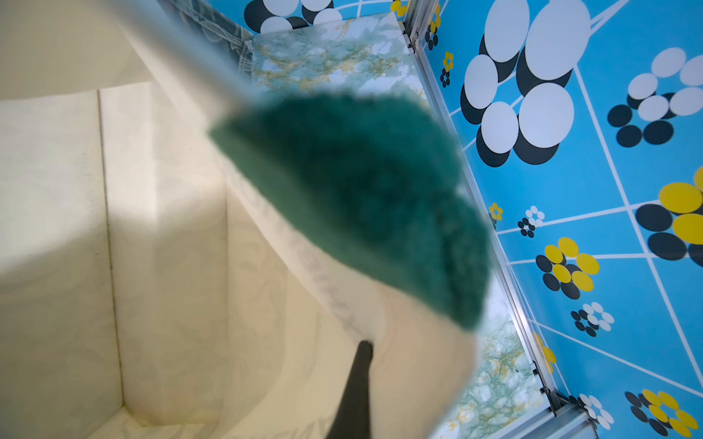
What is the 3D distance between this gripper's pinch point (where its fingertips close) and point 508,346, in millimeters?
428

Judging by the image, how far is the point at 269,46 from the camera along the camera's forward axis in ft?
1.433

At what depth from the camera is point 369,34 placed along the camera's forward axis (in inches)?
18.67

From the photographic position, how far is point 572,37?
0.278 m

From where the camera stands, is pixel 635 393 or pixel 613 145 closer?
pixel 613 145

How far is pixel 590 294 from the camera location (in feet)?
1.117

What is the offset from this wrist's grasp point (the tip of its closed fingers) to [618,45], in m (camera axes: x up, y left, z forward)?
(0.208, -0.251, 0.147)

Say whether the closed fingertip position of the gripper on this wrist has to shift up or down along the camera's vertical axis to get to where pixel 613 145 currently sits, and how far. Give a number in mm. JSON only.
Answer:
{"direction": "up", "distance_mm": 122}

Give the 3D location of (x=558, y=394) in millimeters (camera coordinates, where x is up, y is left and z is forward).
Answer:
(-288, -331, 419)

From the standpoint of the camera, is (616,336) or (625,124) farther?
(616,336)

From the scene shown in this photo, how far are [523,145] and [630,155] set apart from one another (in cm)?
13.0

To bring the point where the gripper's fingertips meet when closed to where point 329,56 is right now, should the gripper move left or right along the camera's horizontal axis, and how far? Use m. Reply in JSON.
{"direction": "left", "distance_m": 0.065}

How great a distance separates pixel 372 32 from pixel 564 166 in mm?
398

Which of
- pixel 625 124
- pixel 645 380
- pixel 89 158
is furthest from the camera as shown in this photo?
pixel 645 380

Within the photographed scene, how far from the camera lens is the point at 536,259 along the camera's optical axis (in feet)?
1.335

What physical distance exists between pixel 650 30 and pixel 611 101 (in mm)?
60

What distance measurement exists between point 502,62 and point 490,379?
46.7 cm

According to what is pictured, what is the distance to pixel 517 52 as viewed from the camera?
346 millimetres

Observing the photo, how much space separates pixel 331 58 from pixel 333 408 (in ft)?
1.597

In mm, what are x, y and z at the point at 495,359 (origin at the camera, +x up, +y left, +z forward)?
(-223, -217, 407)

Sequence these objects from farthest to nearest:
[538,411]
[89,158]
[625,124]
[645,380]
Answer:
[538,411] > [645,380] > [625,124] > [89,158]

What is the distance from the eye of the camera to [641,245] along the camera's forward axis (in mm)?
272

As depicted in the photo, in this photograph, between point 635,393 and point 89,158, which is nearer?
point 89,158

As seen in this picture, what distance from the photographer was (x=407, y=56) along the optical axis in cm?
48.0

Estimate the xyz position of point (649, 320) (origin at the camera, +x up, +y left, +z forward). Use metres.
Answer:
(-0.117, -0.334, 0.286)

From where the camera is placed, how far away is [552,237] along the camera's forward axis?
37.0cm
